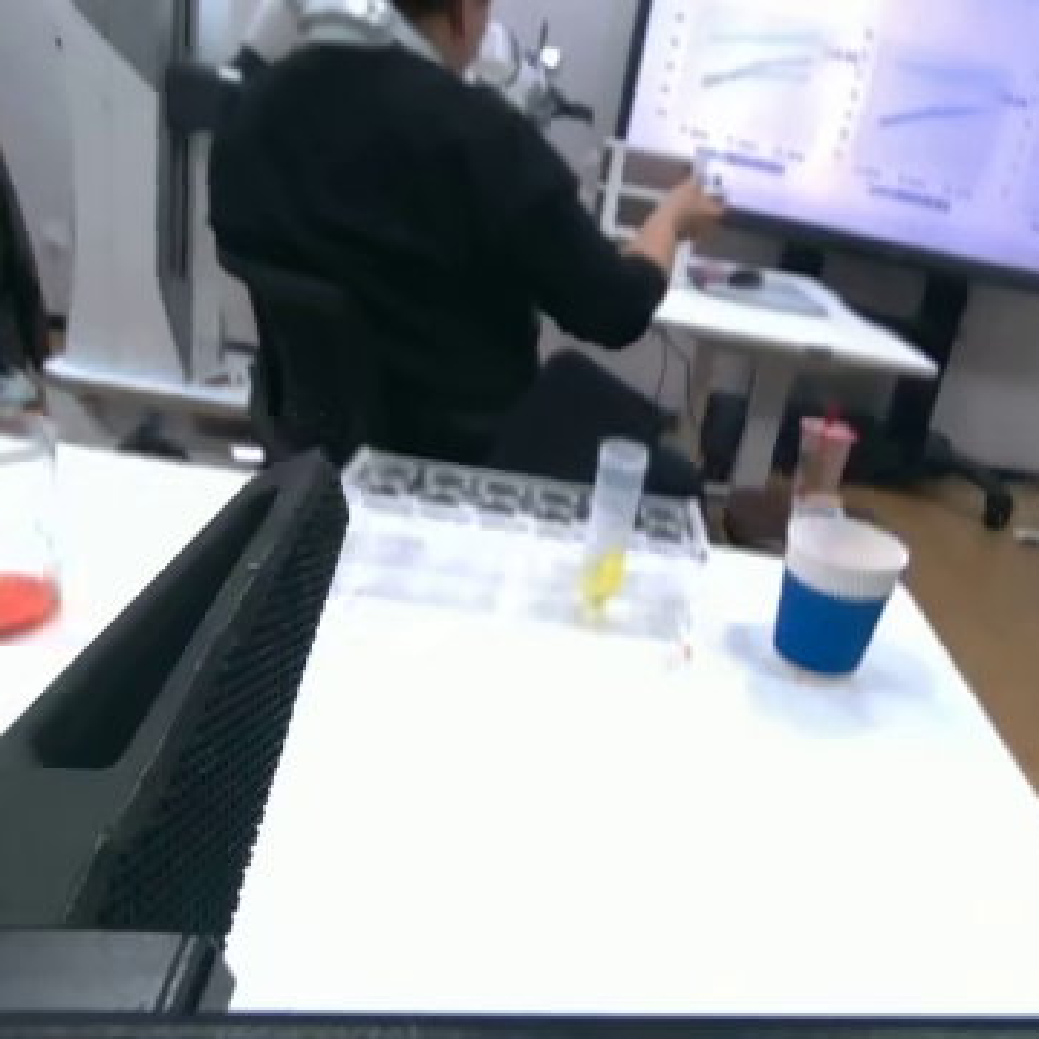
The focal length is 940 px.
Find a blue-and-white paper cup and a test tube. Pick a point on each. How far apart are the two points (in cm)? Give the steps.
Blue-and-white paper cup: pixel (847, 558), depth ~ 59.9 cm
Test tube: pixel (621, 451), depth ~ 60.1 cm
Difference in the image plane ~ 15.9 cm
Depth difference = 60.1 - 59.9 = 0.2 cm
Distance = sqrt(difference in the image plane**2 + depth difference**2) = sqrt(15.9**2 + 0.2**2) = 15.9 cm
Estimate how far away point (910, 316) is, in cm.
330.8
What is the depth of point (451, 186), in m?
1.102
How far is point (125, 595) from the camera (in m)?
0.561
